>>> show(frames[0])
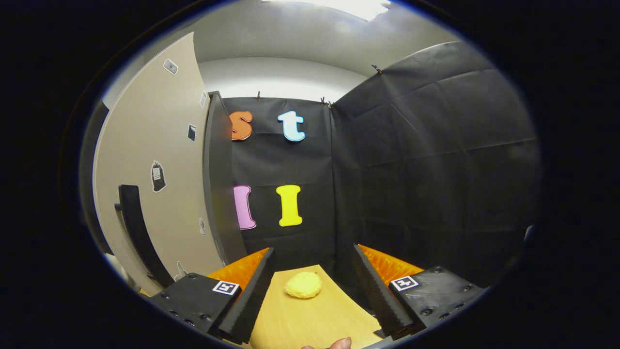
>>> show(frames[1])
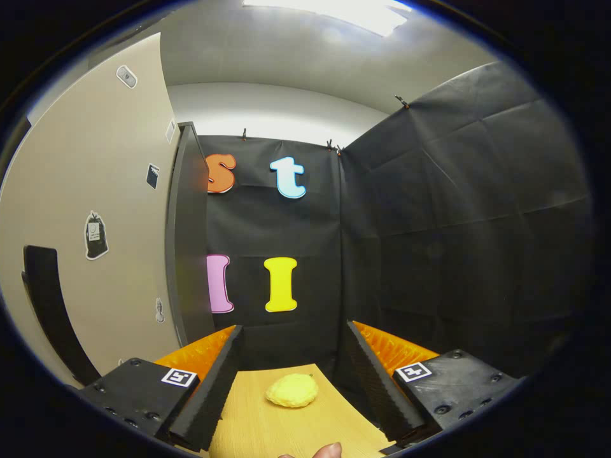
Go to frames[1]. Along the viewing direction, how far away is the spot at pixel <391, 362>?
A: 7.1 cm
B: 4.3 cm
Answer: A
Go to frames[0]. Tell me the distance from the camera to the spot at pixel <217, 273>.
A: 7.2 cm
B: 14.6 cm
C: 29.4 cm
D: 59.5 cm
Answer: A
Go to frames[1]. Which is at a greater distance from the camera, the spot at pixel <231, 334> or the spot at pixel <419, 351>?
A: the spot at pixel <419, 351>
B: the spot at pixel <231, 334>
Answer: B
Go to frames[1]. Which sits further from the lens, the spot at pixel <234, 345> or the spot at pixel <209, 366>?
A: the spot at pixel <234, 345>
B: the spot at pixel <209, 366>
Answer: A
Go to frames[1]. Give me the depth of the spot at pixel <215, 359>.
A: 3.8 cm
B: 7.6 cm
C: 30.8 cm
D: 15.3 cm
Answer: B
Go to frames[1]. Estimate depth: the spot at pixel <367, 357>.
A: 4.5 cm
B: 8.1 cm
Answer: B
